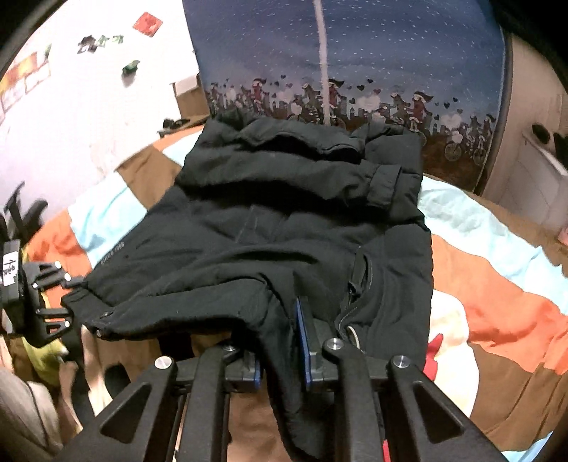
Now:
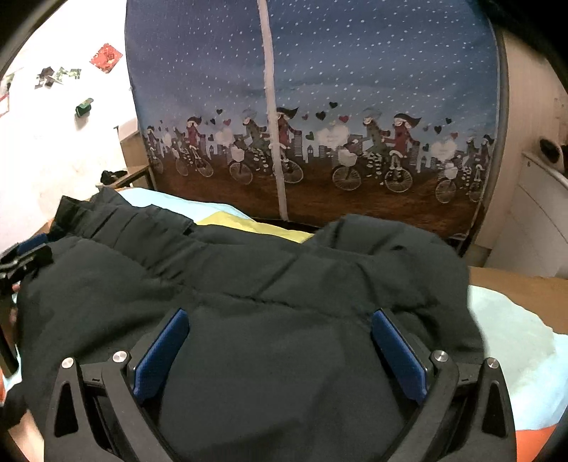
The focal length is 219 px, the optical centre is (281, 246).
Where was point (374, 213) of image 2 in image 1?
hidden
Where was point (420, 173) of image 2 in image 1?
[432, 135]
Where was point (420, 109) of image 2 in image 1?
[433, 90]
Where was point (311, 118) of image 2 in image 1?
[353, 89]
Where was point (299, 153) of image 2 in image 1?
[344, 112]
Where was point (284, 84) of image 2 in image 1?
[334, 62]
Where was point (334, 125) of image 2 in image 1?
[370, 95]
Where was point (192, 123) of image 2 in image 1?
[257, 83]
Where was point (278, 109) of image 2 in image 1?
[329, 80]
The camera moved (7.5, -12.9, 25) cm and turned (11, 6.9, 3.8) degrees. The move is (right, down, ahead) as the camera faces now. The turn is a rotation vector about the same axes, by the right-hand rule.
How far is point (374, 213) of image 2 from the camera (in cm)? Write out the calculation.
Same point in image 1: hidden, so can't triangulate
Depth ≈ 69.9 cm
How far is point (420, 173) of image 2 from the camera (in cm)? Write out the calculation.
Same point in image 1: (432, 135)
Lens distortion: too large to triangulate
Depth ≈ 56.1 cm
